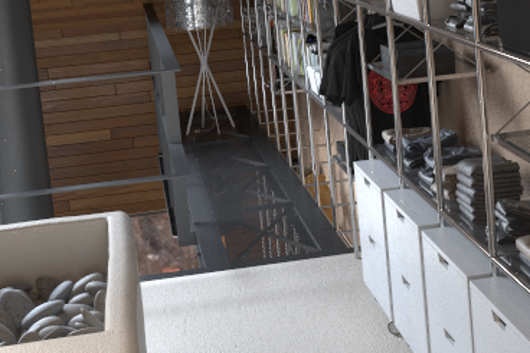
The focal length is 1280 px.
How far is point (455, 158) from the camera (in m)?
4.343
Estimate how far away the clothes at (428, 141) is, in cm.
471.5
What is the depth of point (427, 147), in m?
4.679
